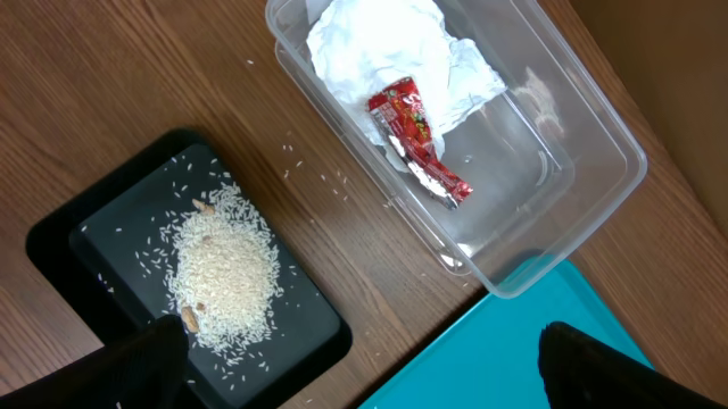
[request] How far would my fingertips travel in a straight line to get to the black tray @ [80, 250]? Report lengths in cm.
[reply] 39 centimeters.
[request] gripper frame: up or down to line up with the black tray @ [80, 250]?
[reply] Down.
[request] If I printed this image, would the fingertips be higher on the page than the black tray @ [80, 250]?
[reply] No.
